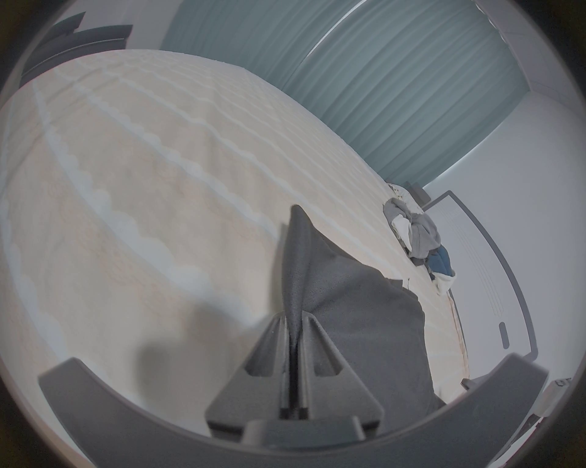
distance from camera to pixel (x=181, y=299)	7.0 cm
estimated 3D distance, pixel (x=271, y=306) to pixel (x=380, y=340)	12.8 cm
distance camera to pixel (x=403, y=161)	132.2 cm
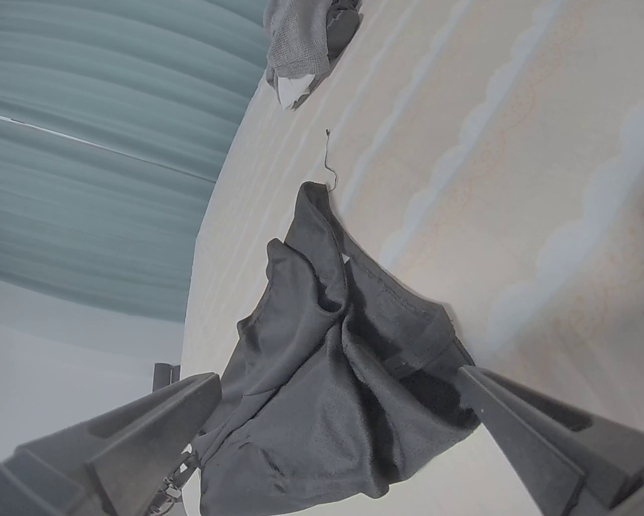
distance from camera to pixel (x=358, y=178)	19.8 cm
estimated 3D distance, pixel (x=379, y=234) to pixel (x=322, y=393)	10.6 cm
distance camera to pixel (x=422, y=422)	9.4 cm
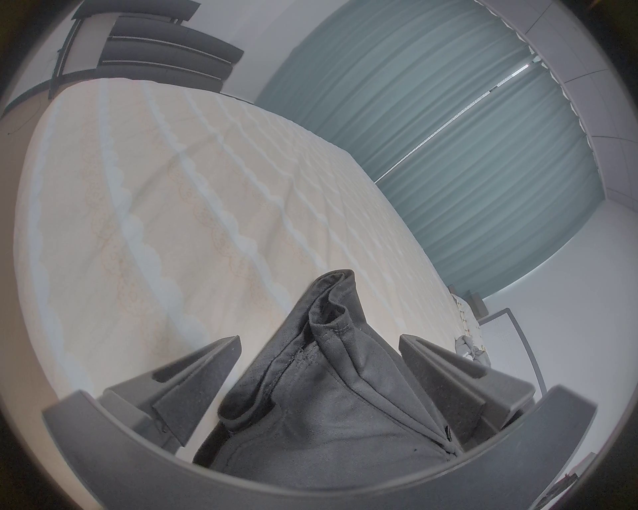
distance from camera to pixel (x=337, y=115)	130.3 cm
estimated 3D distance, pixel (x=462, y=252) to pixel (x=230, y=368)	193.0 cm
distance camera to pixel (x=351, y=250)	28.9 cm
